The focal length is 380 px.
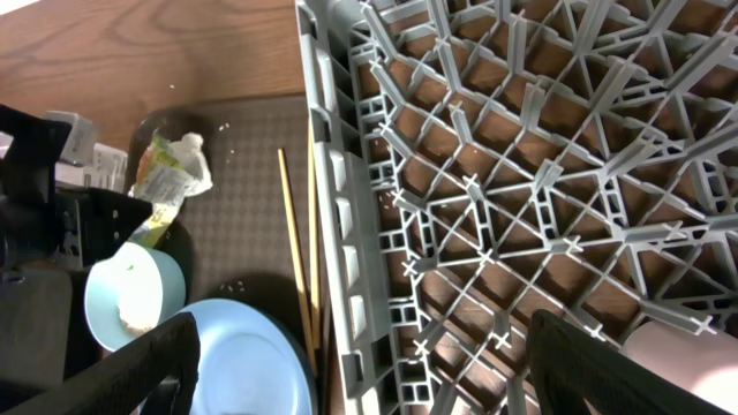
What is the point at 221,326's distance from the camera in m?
0.399

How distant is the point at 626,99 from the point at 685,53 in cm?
5.1

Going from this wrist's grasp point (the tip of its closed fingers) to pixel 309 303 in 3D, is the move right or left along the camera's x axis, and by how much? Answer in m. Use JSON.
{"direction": "left", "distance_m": 0.057}

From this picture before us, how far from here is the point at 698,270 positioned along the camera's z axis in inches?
10.51

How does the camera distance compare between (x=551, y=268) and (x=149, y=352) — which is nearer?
(x=149, y=352)

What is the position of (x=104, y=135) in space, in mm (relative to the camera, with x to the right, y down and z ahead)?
(-370, -100, 525)

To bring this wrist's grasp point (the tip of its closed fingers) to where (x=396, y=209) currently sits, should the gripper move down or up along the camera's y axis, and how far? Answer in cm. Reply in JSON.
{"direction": "up", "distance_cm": 3.1}

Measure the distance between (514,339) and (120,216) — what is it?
371mm

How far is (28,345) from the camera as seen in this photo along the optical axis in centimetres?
51.9

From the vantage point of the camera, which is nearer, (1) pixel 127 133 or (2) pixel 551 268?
(2) pixel 551 268

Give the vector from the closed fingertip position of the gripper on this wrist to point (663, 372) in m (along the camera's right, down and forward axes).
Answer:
(0.178, 0.065, 0.127)

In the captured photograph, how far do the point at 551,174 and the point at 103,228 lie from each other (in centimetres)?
36.9

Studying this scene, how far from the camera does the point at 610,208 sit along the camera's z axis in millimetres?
293

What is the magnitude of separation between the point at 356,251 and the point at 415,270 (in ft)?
0.163

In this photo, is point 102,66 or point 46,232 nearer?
point 46,232

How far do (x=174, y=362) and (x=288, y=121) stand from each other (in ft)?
1.166

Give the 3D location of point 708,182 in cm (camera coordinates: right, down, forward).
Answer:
(25.1, -1.7, 27.1)

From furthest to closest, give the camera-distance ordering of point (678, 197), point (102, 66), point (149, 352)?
point (102, 66) → point (678, 197) → point (149, 352)

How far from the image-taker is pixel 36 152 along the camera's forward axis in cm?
29.9

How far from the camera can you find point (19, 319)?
1.747 feet

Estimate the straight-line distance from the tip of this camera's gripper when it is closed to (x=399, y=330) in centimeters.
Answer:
26.1

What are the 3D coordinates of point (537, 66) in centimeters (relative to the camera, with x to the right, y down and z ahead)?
(15.1, -12.2, 32.6)

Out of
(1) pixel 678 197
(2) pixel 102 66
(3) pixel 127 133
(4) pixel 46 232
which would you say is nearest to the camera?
(1) pixel 678 197

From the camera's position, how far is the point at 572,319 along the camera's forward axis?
11.38 inches

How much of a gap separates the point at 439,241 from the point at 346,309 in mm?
113

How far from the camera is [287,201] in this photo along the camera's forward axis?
40.1 cm

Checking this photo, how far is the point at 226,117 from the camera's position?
0.448m
